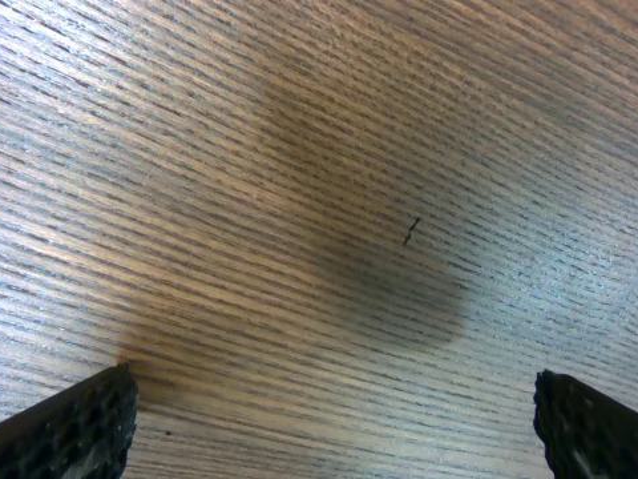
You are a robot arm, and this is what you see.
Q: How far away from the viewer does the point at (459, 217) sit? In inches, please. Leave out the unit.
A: 3.9
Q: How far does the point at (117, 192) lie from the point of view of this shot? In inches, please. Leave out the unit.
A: 3.5
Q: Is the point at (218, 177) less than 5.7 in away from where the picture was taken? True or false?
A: True.
